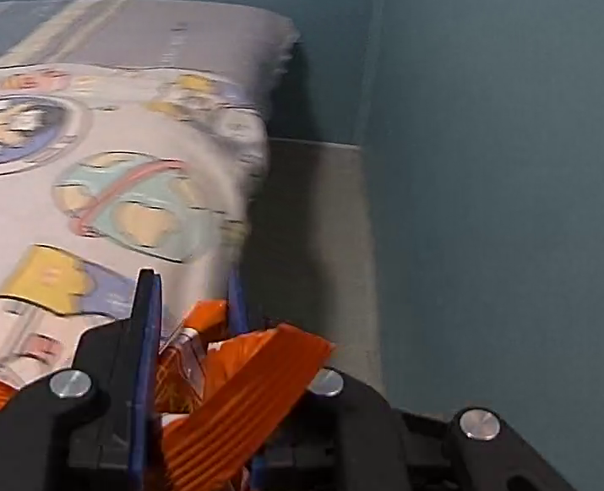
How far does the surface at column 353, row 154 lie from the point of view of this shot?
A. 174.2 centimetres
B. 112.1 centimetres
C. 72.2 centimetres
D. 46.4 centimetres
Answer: A
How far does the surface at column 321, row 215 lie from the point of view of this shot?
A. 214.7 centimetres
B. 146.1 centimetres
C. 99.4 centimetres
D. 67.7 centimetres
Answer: B
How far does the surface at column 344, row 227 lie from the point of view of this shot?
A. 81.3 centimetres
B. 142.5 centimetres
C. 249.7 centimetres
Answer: B
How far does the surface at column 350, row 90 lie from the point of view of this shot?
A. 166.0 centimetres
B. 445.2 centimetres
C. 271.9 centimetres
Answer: A
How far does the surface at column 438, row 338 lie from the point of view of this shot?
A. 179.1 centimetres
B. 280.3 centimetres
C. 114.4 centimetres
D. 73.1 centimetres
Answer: D
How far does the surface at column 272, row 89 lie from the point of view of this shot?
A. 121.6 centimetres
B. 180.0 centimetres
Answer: A
